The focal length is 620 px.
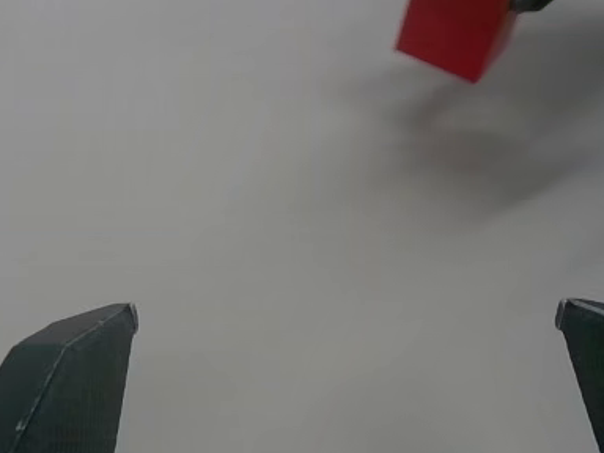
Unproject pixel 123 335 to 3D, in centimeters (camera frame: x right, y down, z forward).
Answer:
(-2.7, 1.7, 9.3)

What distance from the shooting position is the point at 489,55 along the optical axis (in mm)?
250

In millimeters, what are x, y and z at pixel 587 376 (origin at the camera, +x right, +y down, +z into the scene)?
(43, 23, 93)

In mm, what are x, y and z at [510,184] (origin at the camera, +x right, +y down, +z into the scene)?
(71, -14, 217)

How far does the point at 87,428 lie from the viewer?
0.074m

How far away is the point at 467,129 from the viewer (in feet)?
0.784

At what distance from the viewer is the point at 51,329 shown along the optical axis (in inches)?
3.35

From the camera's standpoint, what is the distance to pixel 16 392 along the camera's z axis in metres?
0.065

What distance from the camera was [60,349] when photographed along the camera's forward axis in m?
0.071

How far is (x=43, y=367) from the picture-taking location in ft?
0.224

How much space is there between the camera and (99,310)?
9.6 cm

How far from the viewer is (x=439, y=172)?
0.727ft
